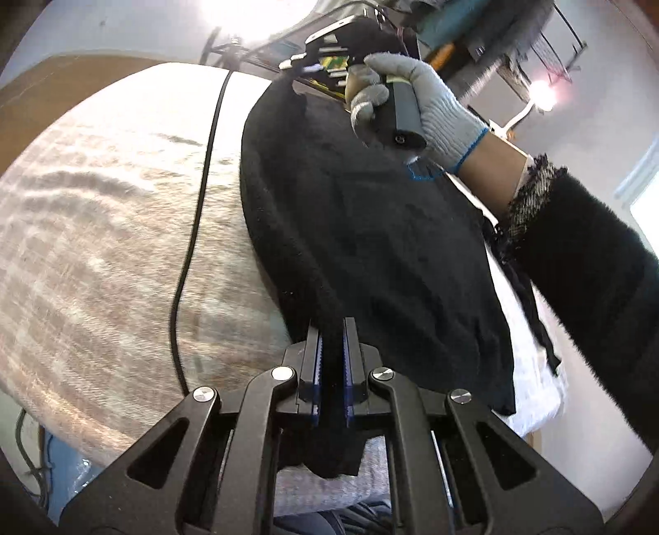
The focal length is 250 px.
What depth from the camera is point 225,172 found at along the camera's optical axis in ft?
0.70

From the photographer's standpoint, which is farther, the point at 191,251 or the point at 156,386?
the point at 191,251

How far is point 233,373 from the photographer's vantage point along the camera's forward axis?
0.13m

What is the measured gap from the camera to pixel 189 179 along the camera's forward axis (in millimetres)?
187

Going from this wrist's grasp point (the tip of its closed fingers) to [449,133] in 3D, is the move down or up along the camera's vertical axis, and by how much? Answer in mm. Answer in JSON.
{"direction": "up", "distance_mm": 150}

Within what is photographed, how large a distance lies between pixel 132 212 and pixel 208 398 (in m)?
0.15

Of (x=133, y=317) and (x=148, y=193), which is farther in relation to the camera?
(x=148, y=193)

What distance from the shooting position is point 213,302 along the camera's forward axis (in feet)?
0.47

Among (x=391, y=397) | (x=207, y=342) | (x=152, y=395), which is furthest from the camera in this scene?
(x=207, y=342)

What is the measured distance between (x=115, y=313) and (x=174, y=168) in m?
0.14

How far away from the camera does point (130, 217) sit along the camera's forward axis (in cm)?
14.0

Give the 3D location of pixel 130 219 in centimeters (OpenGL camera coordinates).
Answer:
(-14.3, 3.2, -13.9)

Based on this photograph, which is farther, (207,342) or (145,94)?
(145,94)

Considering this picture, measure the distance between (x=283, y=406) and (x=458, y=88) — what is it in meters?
1.14

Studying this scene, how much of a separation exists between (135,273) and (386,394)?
0.504 ft

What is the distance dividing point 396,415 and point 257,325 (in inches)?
4.35

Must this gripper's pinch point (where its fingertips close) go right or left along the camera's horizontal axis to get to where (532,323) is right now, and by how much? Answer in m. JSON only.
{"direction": "right", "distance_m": 0.405}

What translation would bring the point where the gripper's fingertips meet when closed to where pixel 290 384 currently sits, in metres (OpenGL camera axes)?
(-0.012, -0.005, 0.055)

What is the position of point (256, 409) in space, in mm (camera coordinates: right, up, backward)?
(-21, -42, -62)

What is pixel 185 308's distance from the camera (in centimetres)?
13.3

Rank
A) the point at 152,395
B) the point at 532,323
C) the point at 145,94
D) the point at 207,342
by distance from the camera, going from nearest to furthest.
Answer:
the point at 152,395 < the point at 207,342 < the point at 145,94 < the point at 532,323

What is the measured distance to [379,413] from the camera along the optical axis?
6.7cm

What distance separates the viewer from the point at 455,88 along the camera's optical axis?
75.3cm

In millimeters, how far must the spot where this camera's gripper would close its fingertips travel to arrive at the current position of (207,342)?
70

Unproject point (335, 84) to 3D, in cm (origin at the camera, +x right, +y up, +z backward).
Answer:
(0.7, 22.0, -25.6)

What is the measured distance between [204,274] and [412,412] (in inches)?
5.63

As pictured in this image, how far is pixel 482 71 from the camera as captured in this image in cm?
63.6
